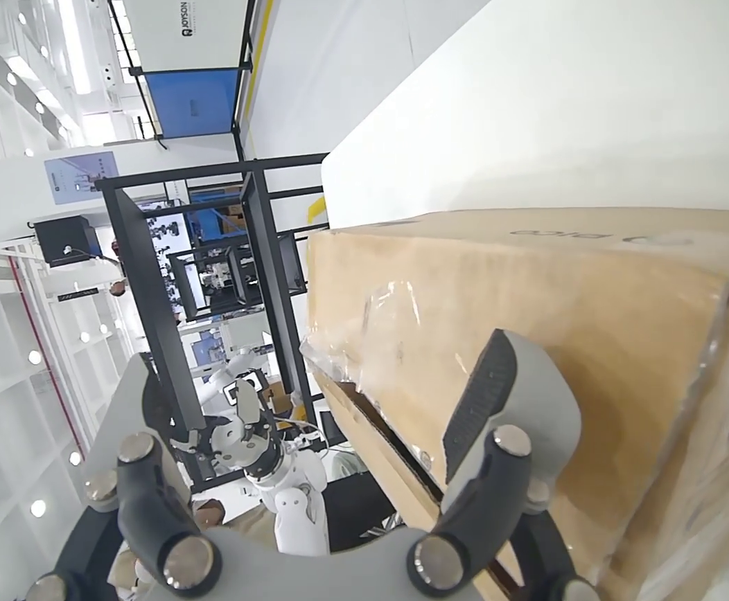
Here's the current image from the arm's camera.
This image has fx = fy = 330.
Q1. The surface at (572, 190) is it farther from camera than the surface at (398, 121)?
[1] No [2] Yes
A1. [1] No

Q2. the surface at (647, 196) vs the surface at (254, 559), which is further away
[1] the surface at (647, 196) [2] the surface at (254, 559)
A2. [1] the surface at (647, 196)

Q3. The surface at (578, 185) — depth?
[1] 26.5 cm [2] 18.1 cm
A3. [1] 26.5 cm

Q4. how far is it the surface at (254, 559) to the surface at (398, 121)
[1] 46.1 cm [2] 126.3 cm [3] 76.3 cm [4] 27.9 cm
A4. [1] 46.1 cm

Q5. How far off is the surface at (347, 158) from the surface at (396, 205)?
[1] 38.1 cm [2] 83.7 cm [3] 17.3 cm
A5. [3] 17.3 cm

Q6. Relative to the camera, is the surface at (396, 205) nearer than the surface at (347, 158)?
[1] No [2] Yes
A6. [2] Yes

